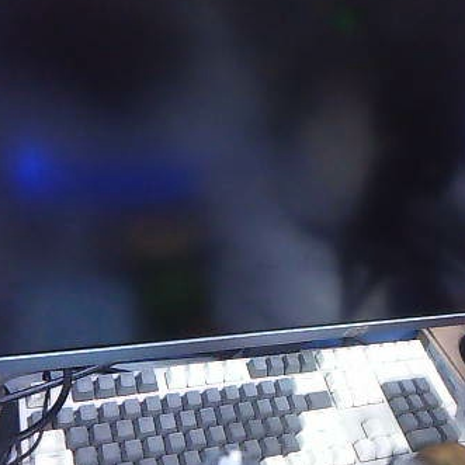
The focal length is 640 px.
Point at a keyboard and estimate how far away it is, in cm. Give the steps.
Pixel: (323, 415)
Edges: (21, 464), (445, 388)
Apparent size = √((445 - 21)² + (464 - 388)²) = 431 px
Physical size ≈ 44.0 cm
Distance from the camera = focal length × physical size / apparent size = 640 × 44.0 / 431 = 65.3 cm
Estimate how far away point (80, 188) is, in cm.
36.2
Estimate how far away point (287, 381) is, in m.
0.656
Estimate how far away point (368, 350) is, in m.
0.726
